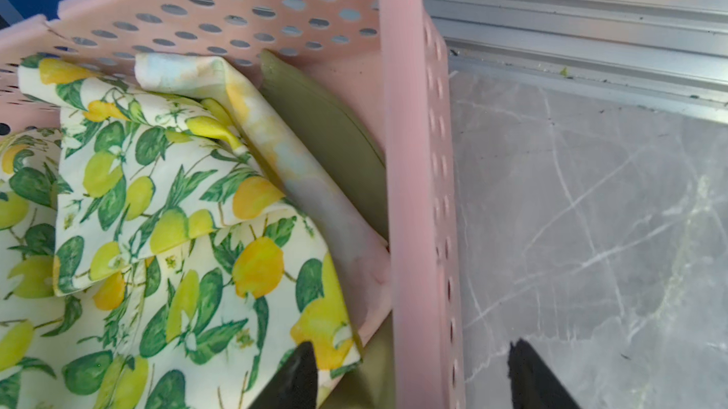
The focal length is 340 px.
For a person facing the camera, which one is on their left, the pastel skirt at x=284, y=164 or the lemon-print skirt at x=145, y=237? the pastel skirt
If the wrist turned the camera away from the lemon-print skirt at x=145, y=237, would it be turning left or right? right
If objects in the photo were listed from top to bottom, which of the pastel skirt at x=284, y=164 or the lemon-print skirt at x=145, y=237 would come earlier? the pastel skirt
